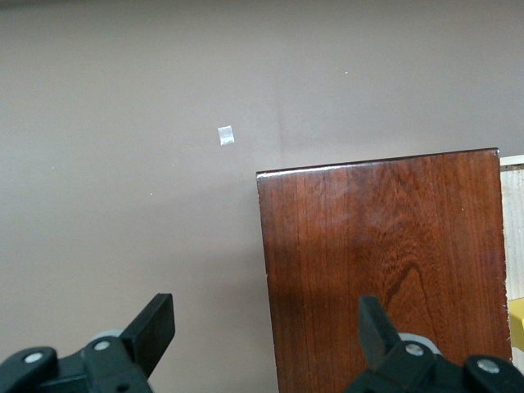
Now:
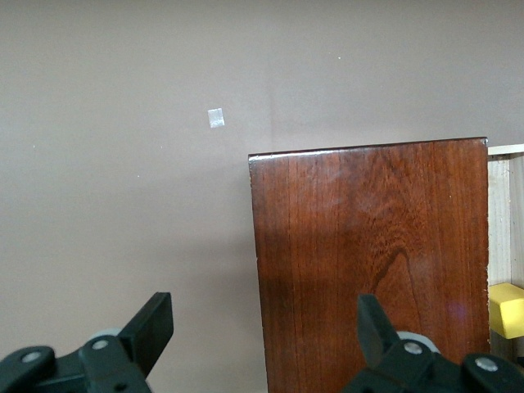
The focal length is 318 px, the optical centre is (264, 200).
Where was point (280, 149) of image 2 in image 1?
[290, 164]
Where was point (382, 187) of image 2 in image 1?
[392, 202]
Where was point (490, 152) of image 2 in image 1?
[502, 163]
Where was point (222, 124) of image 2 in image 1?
[232, 141]
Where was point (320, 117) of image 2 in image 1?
[329, 131]
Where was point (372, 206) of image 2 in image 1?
[381, 221]
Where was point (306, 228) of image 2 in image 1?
[315, 243]
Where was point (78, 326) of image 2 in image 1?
hidden
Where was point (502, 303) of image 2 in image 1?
[523, 319]
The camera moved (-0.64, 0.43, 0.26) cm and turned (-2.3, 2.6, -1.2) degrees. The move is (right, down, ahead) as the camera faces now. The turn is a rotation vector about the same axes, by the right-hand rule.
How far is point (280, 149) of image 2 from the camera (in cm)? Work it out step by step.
In image 1: (290, 164)
Lens distortion: small
Corrected for the turn = (290, 164) rotated by (2.3, -2.6, 1.2) degrees = (276, 152)
Disparity in x = 276 − 280 = -4 px, too small to triangulate
Estimated depth ≈ 54.1 cm
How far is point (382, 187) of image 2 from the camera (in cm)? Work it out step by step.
In image 1: (392, 202)
Lens distortion: small
Corrected for the turn = (392, 202) rotated by (2.3, -2.6, 1.2) degrees = (376, 192)
Disparity in x = 376 − 382 = -6 px, too small to triangulate
Estimated depth ≈ 33.9 cm
